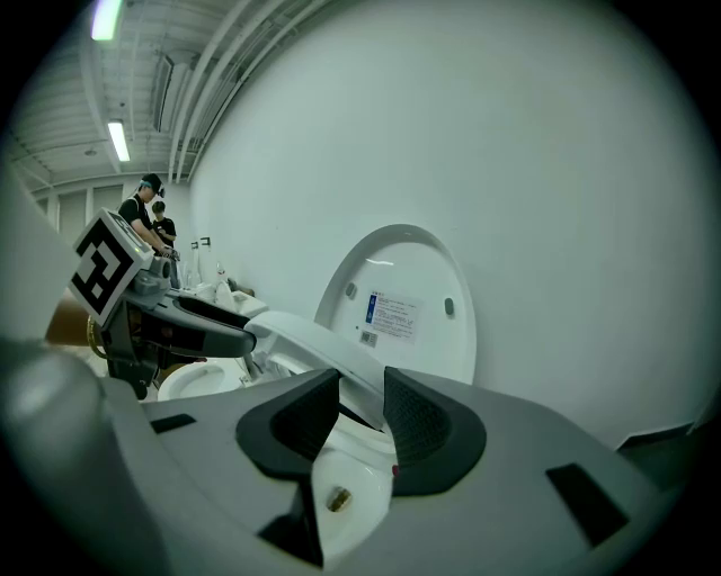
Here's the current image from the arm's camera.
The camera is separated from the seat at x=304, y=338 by 0.12 m.
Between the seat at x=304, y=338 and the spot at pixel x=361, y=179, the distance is 0.56 m.
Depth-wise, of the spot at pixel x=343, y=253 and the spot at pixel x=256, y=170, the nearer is the spot at pixel x=343, y=253.
